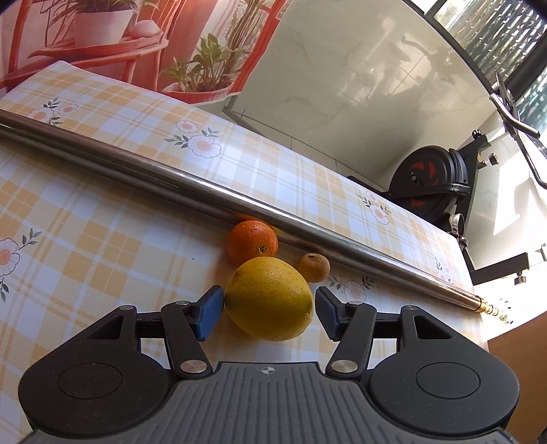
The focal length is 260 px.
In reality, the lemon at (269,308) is 5.7 cm wide.
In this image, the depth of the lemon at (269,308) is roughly 14.7 cm.
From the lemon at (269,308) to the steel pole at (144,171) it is 14.3 cm.
